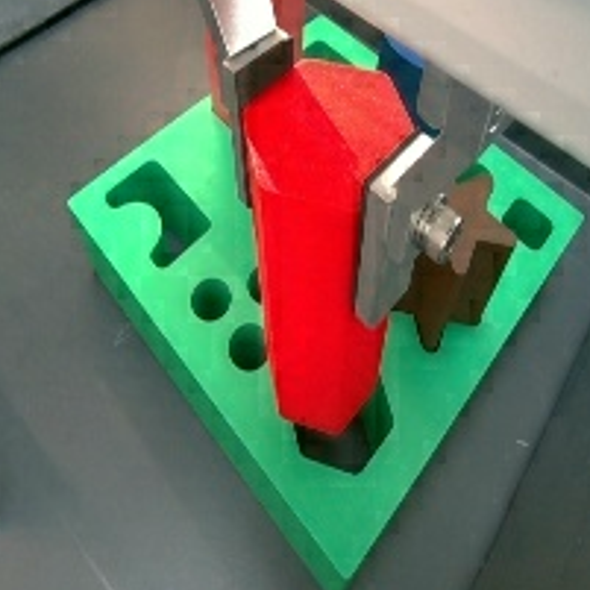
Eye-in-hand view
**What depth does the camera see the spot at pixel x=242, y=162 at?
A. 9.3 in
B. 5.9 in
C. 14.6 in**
B.

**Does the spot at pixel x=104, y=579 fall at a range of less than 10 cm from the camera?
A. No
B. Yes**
A.

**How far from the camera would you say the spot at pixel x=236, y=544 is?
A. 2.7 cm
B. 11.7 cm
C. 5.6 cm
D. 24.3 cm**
D.

